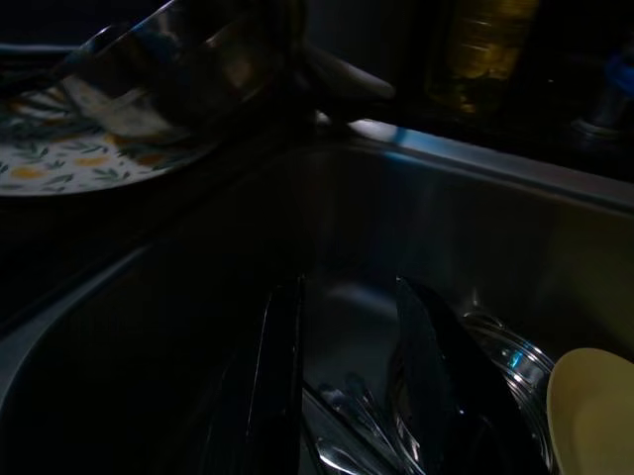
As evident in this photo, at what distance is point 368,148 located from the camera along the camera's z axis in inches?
14.98

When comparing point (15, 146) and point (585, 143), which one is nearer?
point (15, 146)

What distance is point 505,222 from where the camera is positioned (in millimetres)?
360

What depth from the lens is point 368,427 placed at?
0.355 metres

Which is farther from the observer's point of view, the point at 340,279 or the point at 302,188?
the point at 340,279

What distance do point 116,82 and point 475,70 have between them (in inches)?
12.62

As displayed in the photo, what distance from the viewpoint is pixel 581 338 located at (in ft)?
1.258

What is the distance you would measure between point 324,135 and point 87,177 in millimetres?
224

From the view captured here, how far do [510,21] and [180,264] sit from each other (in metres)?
0.342

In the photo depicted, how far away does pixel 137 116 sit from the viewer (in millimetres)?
216

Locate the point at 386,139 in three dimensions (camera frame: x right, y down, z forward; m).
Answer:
(0.071, -0.087, 0.386)

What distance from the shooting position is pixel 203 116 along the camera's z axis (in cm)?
22.8

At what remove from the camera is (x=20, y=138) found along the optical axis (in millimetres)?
273

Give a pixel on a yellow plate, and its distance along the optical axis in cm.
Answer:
(594,406), 32.1 cm

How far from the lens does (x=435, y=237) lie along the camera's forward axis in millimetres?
397

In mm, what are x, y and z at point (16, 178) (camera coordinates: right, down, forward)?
(-173, -28, 231)

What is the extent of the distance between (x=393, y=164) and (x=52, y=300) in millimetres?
292

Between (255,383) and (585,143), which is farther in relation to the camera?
(585,143)
